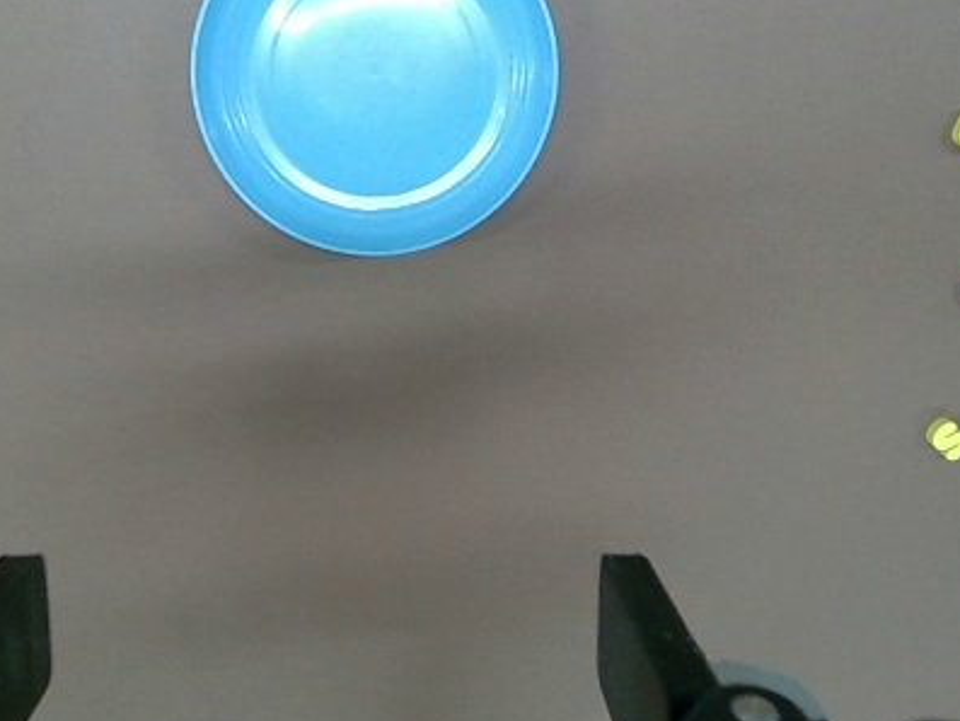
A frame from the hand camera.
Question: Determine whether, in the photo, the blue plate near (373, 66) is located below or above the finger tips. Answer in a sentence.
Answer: In the photo, the blue plate near (373, 66) is above the finger tips.

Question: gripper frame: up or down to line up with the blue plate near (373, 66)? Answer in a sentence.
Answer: For pointing at the blue plate near (373, 66), the required vertical shift in gripper coordinates is up.

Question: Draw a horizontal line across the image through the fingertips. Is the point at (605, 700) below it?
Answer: Yes.

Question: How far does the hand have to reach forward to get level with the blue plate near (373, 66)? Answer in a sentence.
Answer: Along where the gripper points, the separation between its tips and the blue plate near (373, 66) is 0.368 m.

